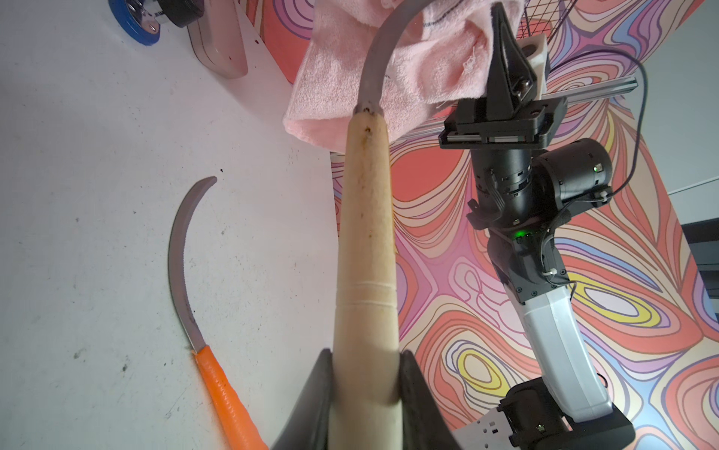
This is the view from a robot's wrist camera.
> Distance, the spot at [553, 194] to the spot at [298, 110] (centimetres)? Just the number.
28.5
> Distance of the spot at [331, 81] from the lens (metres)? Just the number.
0.207
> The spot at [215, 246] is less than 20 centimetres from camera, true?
no
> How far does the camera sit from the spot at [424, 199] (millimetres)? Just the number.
809
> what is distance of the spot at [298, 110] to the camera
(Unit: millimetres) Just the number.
219
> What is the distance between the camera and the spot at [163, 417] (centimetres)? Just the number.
19.3
